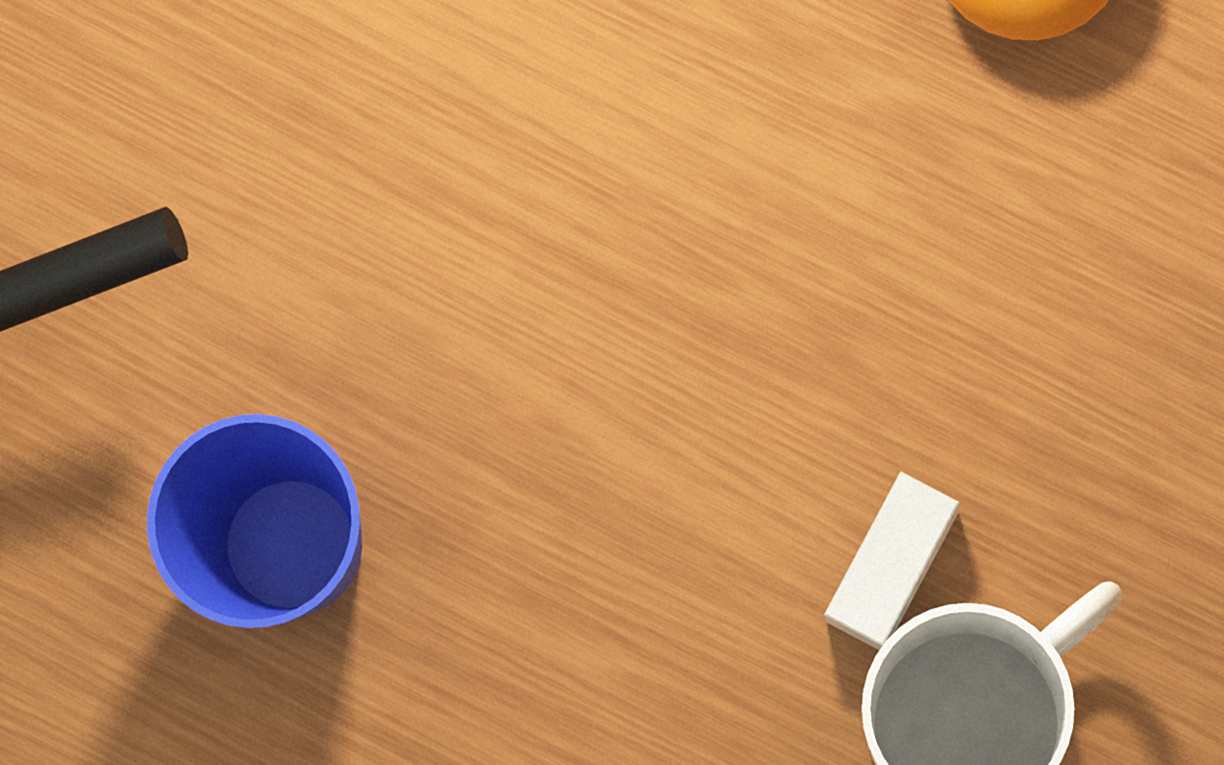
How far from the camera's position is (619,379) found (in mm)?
1706

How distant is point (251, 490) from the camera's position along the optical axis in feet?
5.579

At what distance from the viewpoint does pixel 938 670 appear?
1.677m

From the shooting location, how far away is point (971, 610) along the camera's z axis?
1.572 m

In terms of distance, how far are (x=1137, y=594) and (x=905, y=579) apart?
0.321 feet

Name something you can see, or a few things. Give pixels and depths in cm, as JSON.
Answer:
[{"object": "box", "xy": [892, 561], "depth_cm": 165.0}]

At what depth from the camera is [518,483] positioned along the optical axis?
5.588ft

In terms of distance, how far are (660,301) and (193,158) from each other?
0.197 meters

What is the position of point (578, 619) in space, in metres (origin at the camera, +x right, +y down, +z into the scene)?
(-0.013, 0.093, 1.694)

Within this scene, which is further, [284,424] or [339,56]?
[339,56]

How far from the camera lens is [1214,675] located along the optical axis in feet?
5.489

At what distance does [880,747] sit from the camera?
1.675 m

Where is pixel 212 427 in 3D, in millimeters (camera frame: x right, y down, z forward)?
(-150, 17, 1614)

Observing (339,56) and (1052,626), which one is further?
(339,56)

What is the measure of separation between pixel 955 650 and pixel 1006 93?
0.730 ft

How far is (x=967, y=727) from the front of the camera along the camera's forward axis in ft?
5.491

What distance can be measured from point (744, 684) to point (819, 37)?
0.850 ft
